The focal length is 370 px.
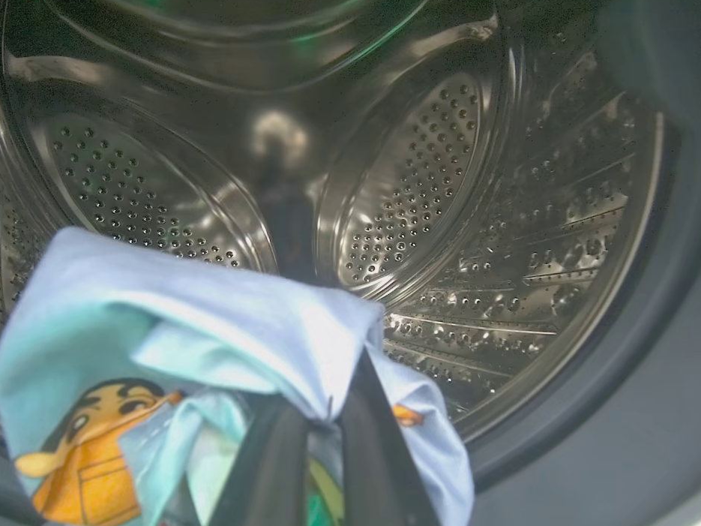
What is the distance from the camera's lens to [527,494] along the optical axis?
0.177 metres

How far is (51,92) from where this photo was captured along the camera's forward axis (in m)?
0.240

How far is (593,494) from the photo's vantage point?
0.154 m

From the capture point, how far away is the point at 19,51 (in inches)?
8.43

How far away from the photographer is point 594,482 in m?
0.156

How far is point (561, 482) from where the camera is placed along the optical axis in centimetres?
16.7

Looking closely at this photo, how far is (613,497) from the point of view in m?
0.148
